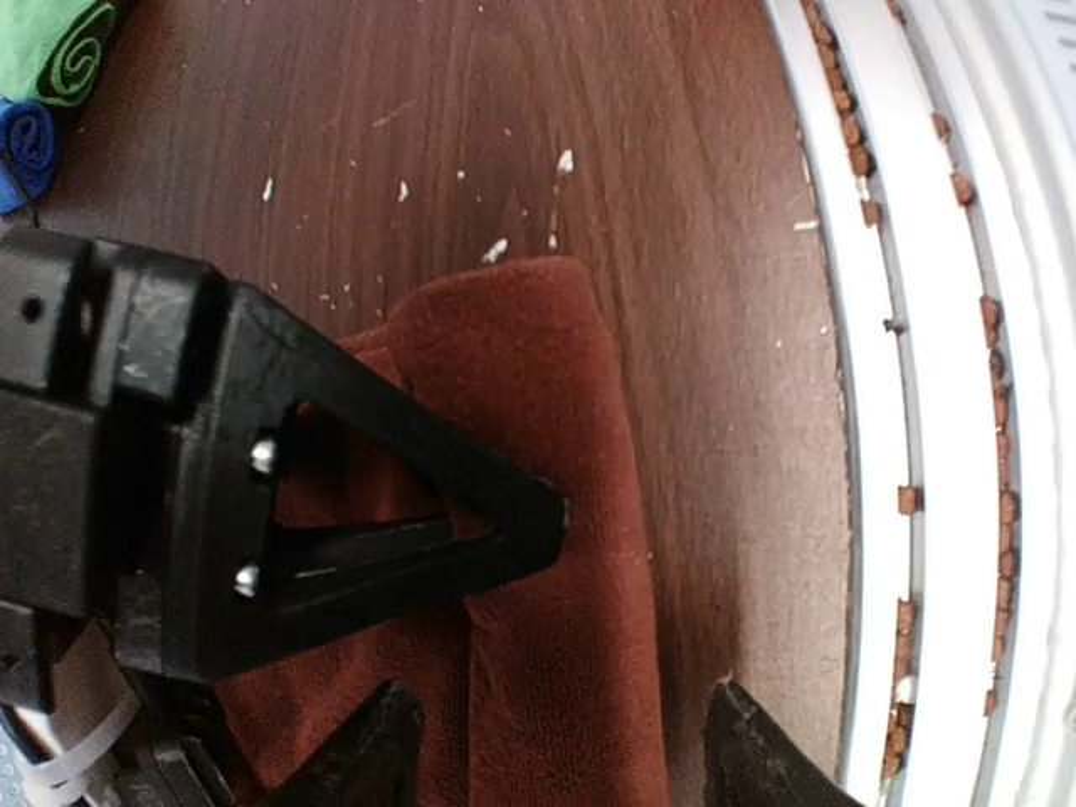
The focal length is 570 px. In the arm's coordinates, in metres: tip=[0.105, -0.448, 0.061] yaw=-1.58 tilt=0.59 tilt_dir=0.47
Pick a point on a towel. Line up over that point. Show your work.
Towel: pixel (532, 673)
Where the gripper would land: (596, 664)
Error right in the picture ≈ -0.016 m
Error up in the picture ≈ -0.003 m
Picture right, in the arm's axes = (cos(yaw), sin(yaw)) = (cos(-1.58), sin(-1.58)) = (-0.009, -1.000)
Picture up, in the arm's axes = (-sin(yaw), cos(yaw)) = (1.000, -0.009)
Move = error right × picture right + error up × picture up = -0.016 × (-0.009, -1.000) + (-0.003) × (1.000, -0.009) = (-0.003, 0.016) m
Goal = tip + move = (0.105, -0.448) + (-0.003, 0.016) = (0.102, -0.432) m
Length of the move = √((-0.003)² + 0.016²) = 0.016 m
Lined up before the move (within 0.02 m)? 0.016 < 0.02, so yes
